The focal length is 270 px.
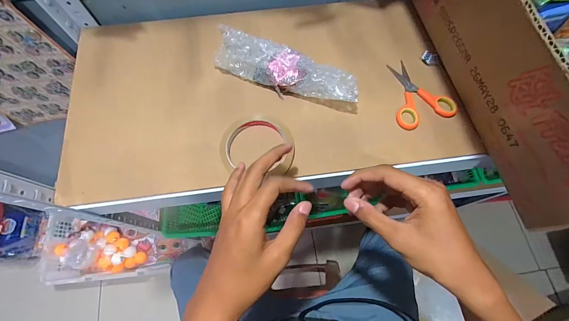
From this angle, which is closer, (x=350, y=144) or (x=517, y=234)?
(x=350, y=144)

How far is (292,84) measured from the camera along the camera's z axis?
37.4 cm

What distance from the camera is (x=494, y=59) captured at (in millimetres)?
322

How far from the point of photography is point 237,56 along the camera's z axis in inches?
14.83

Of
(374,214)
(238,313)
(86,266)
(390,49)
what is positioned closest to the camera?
(238,313)

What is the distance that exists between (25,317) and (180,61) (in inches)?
46.47

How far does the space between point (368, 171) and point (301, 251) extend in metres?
0.817

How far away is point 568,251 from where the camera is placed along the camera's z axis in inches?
37.12

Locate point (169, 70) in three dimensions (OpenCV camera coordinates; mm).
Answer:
(-176, -139, 420)

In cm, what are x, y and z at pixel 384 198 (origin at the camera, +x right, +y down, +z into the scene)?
(11.2, 4.2, 30.6)

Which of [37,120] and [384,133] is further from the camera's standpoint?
[37,120]

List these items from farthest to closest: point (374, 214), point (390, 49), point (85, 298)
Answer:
point (85, 298) > point (390, 49) > point (374, 214)

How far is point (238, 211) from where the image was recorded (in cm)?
24.1

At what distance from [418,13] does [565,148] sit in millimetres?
288

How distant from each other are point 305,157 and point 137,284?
99.6 centimetres

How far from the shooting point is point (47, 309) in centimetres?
99.0

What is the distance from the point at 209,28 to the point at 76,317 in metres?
1.151

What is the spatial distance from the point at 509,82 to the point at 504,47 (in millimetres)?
39

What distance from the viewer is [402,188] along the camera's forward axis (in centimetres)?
24.6

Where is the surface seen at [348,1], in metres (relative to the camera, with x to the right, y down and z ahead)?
(0.112, -0.277, 0.474)

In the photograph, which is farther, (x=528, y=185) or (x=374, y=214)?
(x=528, y=185)

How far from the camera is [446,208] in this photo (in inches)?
9.10

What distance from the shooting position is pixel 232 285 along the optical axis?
9.02 inches
